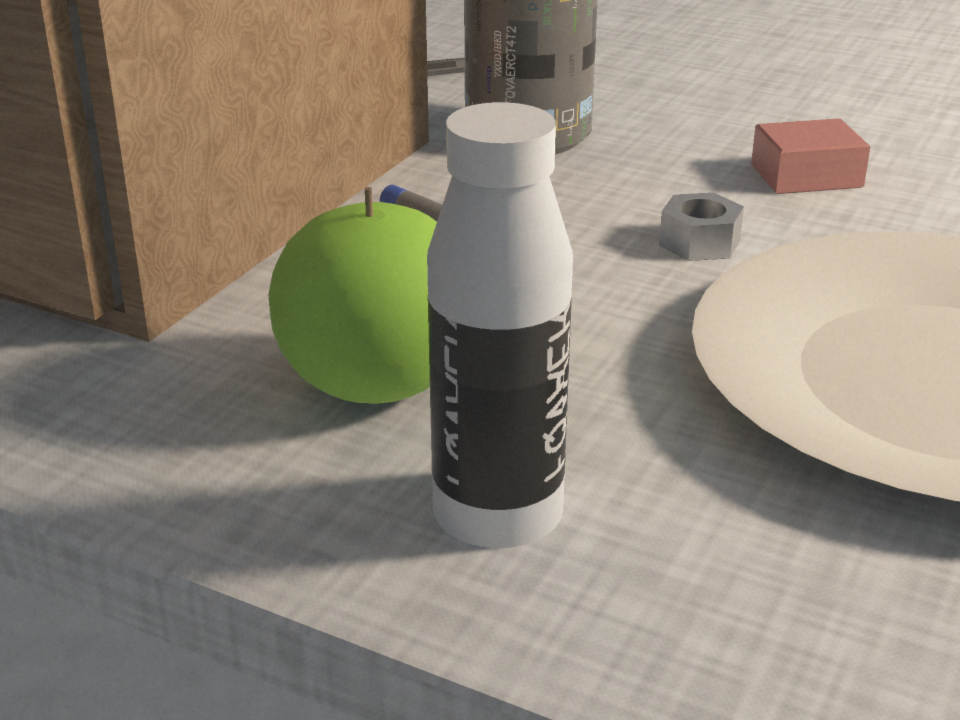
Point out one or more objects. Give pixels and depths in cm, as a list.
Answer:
- bottle [499,330]: 38.4 cm

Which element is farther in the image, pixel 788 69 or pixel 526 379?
pixel 788 69

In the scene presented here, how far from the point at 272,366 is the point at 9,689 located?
0.92 metres

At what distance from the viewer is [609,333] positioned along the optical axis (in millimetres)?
538

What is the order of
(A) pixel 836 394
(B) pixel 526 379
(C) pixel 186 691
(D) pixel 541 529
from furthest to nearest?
1. (C) pixel 186 691
2. (A) pixel 836 394
3. (D) pixel 541 529
4. (B) pixel 526 379

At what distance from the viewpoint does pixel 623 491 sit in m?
0.45

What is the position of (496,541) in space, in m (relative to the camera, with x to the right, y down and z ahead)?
(0.005, 0.056, 0.424)

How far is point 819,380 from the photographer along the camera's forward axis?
0.50 meters

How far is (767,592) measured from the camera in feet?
1.34

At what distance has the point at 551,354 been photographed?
0.40 m

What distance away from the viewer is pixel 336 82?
0.61 m

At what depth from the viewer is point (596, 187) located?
2.155 ft

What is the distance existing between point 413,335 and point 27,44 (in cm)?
16.8

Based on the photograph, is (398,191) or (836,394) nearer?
(836,394)

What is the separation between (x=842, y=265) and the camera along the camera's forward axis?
1.841ft

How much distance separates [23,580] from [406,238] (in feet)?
0.56

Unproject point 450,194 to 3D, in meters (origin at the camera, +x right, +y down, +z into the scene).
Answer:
(-0.008, -0.046, 0.381)

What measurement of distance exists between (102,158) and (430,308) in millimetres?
169
